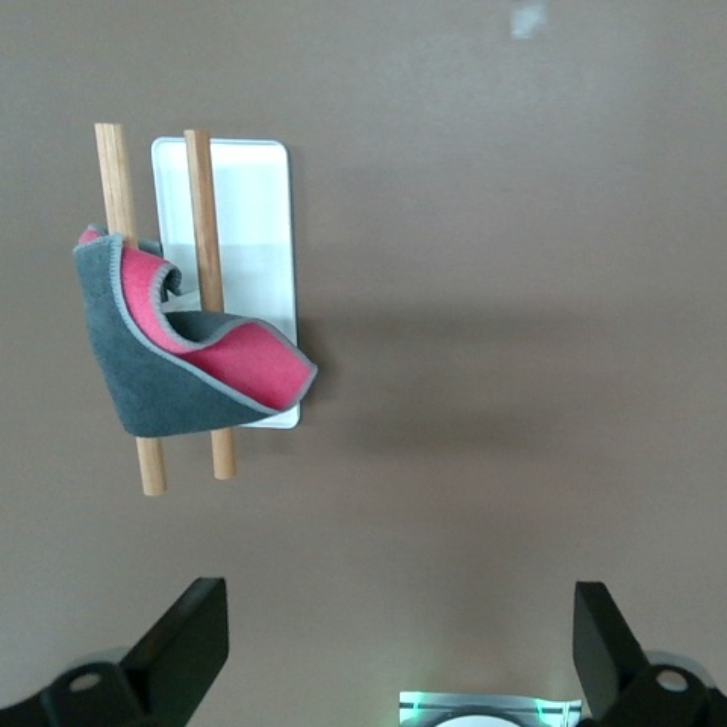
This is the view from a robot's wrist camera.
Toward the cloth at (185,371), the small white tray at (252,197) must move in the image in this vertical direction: down.
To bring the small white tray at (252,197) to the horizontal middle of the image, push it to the right.
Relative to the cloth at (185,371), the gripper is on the right.
